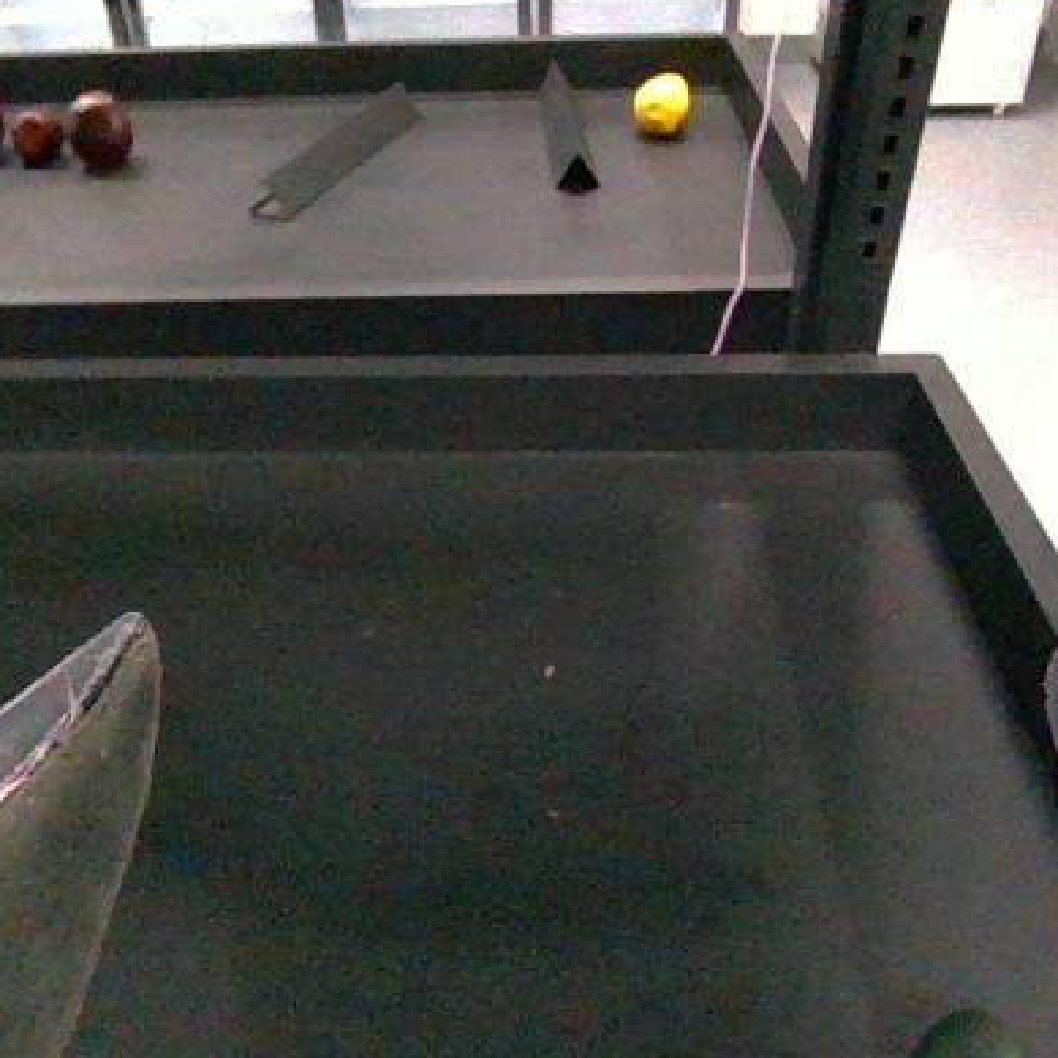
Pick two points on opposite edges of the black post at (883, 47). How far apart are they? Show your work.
Physical size ≈ 7.0 cm
Endpoints: (828, 35), (937, 59)
Size in pixels = √((937 − 828)² + (59 − 35)²) = 112 px
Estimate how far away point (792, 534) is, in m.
0.733
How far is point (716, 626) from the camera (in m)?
0.663
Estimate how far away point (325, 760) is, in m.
0.583
